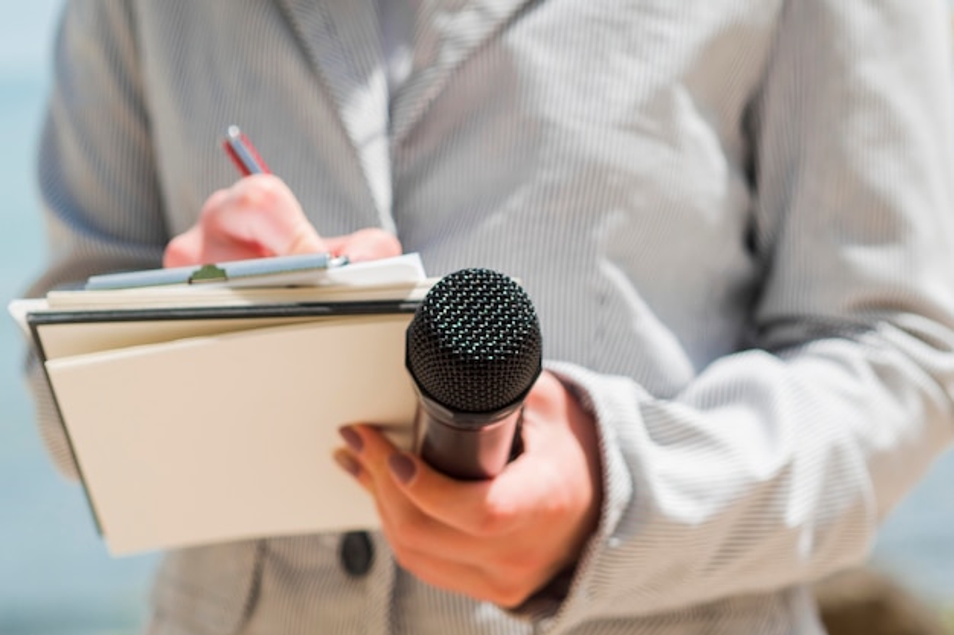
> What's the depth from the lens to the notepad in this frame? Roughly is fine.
about 28 inches
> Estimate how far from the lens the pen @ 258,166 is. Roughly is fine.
about 29 inches
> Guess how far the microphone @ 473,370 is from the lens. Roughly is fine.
about 22 inches
